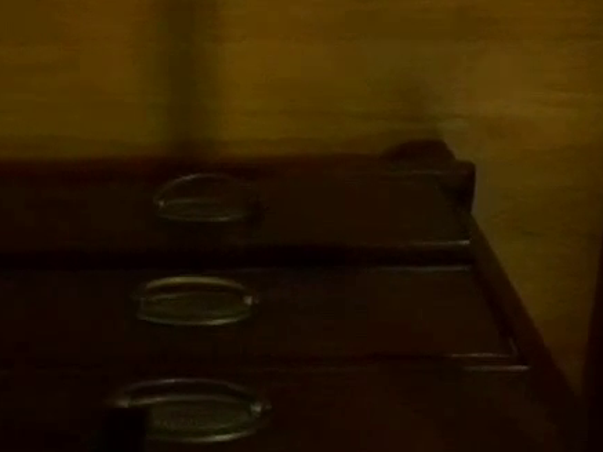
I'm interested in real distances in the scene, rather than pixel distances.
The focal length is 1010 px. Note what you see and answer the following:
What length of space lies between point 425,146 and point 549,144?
0.468 feet

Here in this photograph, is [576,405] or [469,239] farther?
[469,239]

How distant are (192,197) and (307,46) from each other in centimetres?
28.4

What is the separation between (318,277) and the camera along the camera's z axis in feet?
2.684

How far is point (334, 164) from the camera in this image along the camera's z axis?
1.178m

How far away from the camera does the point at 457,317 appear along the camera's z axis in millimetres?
754

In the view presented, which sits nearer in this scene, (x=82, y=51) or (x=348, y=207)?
(x=348, y=207)

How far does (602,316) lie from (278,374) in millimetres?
225

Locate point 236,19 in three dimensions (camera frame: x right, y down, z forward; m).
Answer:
(-0.073, -0.225, 1.133)

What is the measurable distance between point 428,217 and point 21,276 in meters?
0.361

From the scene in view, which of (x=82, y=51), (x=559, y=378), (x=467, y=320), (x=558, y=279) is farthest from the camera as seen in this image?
(x=558, y=279)

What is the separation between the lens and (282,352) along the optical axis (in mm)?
697

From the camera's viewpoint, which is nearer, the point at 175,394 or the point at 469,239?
the point at 175,394

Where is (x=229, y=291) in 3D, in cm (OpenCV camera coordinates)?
(-5.6, 5.2, 78.7)

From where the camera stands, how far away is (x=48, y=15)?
112.1 centimetres

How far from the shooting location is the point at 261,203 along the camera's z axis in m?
0.946

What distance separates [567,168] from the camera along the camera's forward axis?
121.1 cm

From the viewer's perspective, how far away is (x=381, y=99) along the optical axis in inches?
46.21

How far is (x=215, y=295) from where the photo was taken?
2.545 ft

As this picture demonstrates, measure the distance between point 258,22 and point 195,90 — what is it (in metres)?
0.104

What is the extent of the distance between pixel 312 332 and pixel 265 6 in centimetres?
51.2

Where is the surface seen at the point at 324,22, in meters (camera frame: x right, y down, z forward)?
(0.024, -0.221, 1.139)

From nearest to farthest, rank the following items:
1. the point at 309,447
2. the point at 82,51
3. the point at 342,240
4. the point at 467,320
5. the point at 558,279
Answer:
the point at 309,447, the point at 467,320, the point at 342,240, the point at 82,51, the point at 558,279
